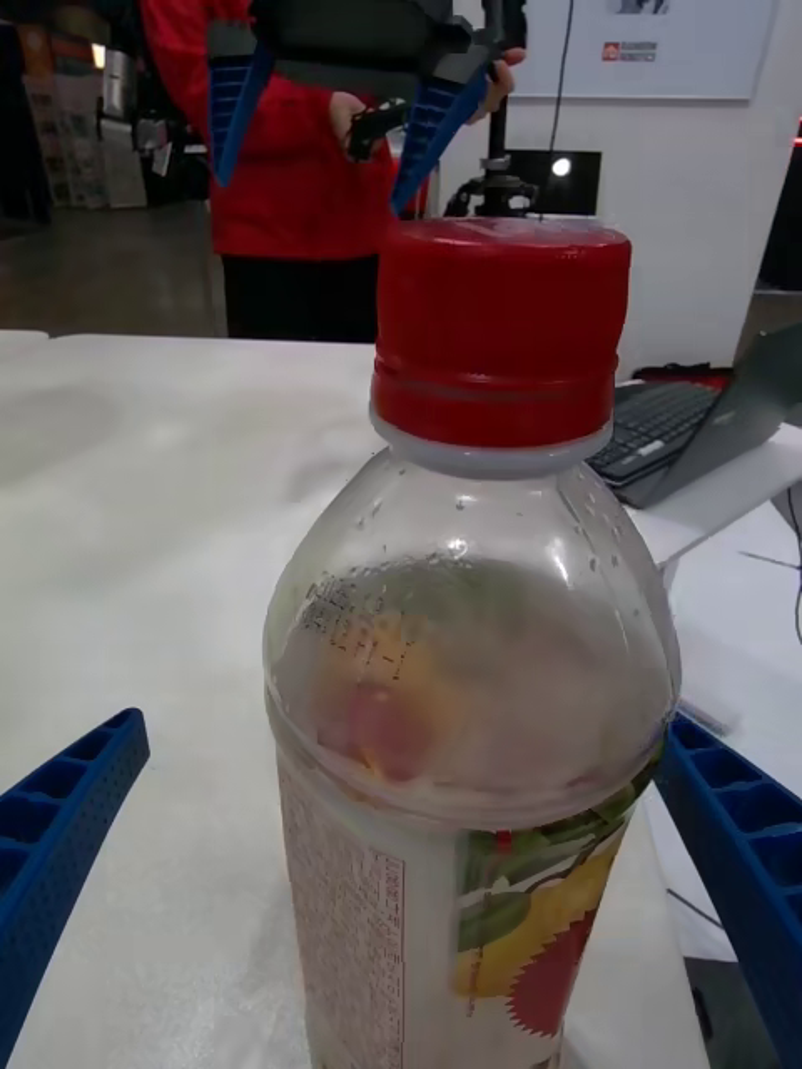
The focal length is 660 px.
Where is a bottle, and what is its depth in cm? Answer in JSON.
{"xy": [466, 695], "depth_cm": 8.1}
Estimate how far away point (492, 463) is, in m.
0.078
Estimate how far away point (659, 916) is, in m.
0.212
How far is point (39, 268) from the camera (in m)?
4.327
